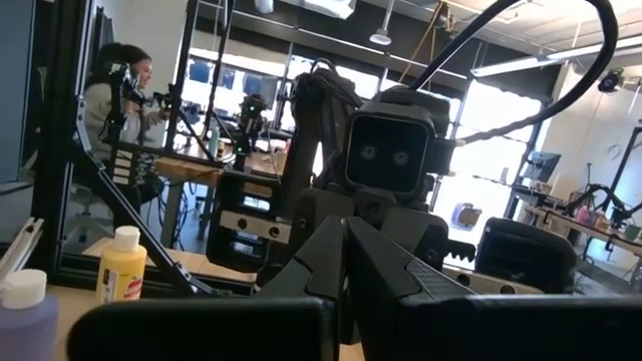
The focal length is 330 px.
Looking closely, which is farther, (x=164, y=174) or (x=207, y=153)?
(x=207, y=153)

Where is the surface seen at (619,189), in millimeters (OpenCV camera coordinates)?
(3061, 122, 3291)

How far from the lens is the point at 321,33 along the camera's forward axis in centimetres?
431.9

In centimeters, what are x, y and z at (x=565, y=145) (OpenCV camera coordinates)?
(312.4, -39.7, 410.2)

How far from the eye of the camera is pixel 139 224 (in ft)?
1.698

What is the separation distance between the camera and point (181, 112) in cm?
176.8

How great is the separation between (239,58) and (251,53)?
0.174 m

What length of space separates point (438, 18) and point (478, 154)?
6.414 feet

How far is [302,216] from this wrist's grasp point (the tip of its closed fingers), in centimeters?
6.4

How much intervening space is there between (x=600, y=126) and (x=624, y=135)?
1.023 feet

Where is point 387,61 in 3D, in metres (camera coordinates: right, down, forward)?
(0.922, -1.564, 4.403)

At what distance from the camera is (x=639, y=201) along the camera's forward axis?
3.137 meters

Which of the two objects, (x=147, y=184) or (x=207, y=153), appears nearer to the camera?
(x=147, y=184)

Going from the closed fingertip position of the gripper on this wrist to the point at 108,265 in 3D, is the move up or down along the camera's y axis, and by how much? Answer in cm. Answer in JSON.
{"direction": "down", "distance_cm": 8.7}

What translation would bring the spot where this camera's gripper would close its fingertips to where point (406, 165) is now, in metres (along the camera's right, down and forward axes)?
(0.039, -0.025, 0.077)

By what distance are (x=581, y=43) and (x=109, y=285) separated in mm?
5049

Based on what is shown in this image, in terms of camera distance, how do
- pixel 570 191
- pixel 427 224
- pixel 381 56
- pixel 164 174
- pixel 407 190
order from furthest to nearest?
pixel 381 56 → pixel 570 191 → pixel 164 174 → pixel 407 190 → pixel 427 224

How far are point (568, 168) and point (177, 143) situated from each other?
4.360 metres

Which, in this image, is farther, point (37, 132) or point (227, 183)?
point (37, 132)

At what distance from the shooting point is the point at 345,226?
9.9 centimetres

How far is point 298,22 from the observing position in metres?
4.289

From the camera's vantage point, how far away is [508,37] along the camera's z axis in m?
4.251

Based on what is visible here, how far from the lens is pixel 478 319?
37mm

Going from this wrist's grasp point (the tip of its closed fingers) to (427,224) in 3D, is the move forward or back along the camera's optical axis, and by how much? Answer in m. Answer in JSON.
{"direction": "forward", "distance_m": 0.046}

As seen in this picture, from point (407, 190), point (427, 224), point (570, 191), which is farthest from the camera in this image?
point (570, 191)

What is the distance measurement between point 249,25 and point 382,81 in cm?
192.8

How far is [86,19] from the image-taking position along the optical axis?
1.520ft
